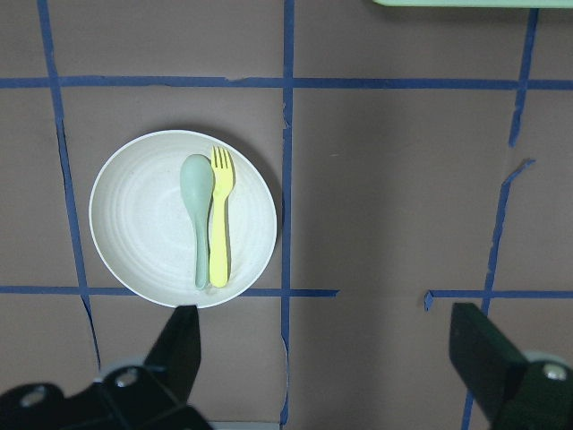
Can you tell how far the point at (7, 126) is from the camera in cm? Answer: 44.2 centimeters
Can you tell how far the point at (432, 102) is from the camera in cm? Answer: 43.3 centimeters
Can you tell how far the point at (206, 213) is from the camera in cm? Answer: 45.6 centimeters
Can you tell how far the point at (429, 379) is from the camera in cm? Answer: 53.2 centimeters
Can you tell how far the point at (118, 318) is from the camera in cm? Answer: 51.1 centimeters
